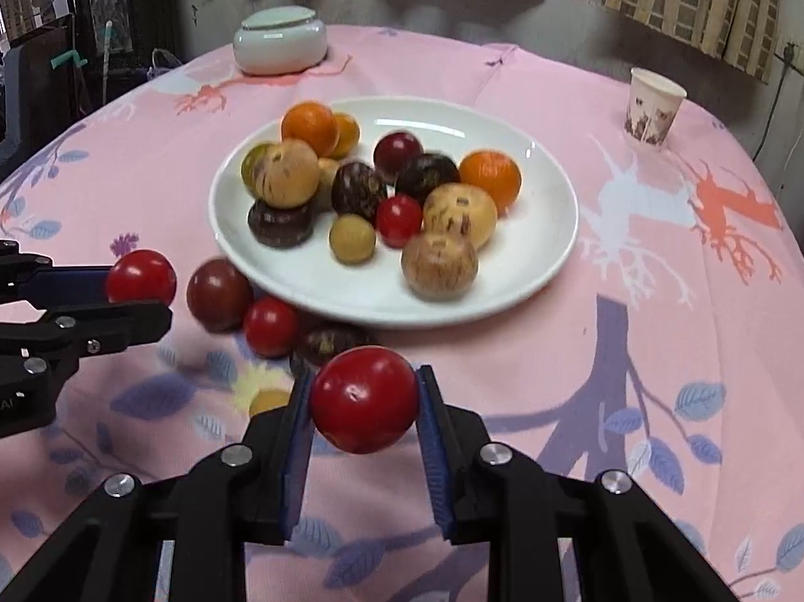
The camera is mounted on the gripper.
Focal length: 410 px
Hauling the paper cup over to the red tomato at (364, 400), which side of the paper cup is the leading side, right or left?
Left
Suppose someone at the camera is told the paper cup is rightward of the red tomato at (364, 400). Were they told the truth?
Yes
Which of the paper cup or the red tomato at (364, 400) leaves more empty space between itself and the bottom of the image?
The paper cup
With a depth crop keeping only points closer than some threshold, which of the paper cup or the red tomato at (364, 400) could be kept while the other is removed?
The red tomato
